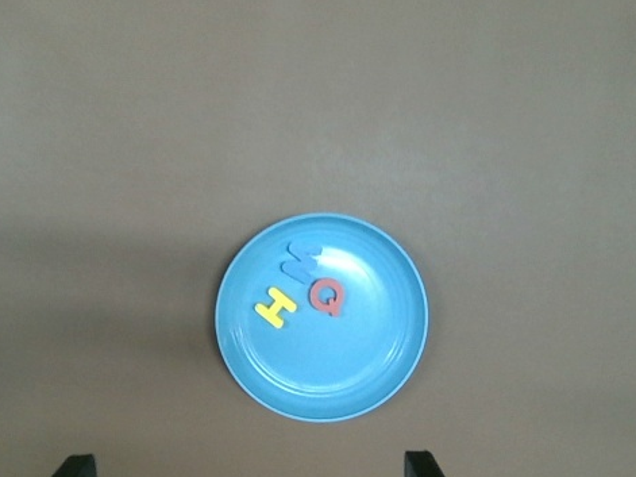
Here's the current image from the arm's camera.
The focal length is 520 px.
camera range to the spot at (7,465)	49.3 cm
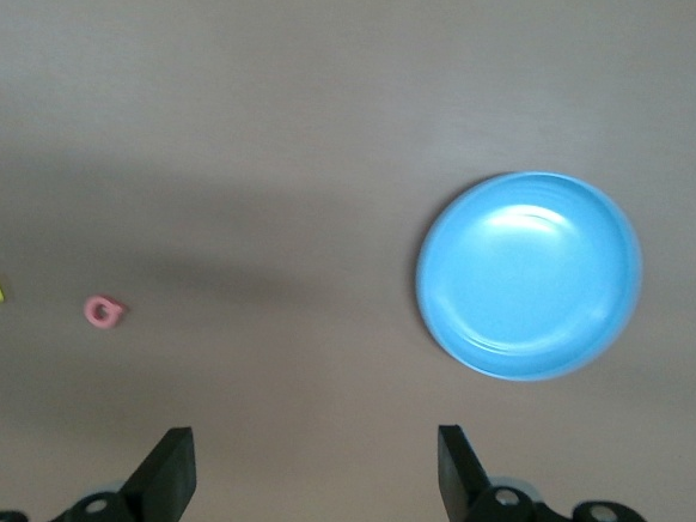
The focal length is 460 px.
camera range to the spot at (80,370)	48.6 cm
